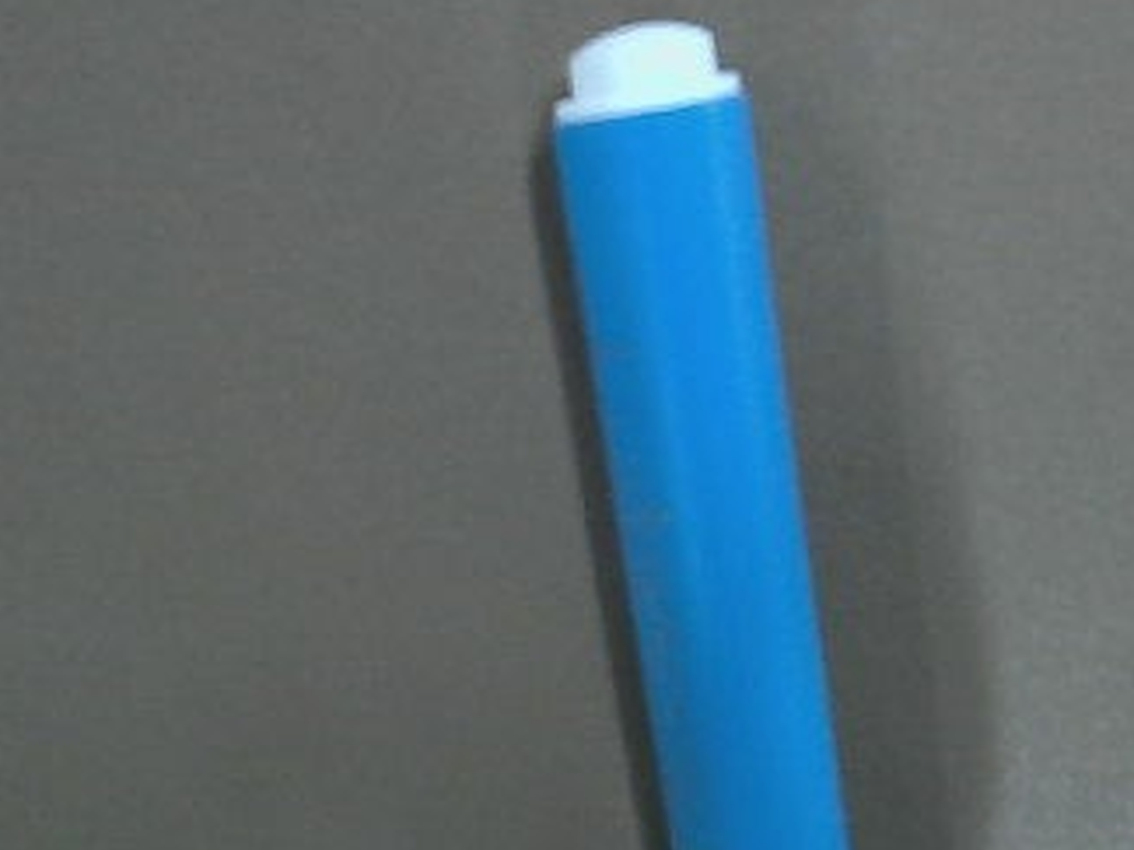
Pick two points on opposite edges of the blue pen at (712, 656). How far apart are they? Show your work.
Real size: about 1.5 cm
Endpoints: (646, 666), (816, 643)
Size in pixels = sqrt((816 - 646)^2 + (666 - 643)^2) = 172 px
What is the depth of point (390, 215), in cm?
13.9
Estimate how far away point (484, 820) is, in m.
0.150
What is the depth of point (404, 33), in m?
0.136
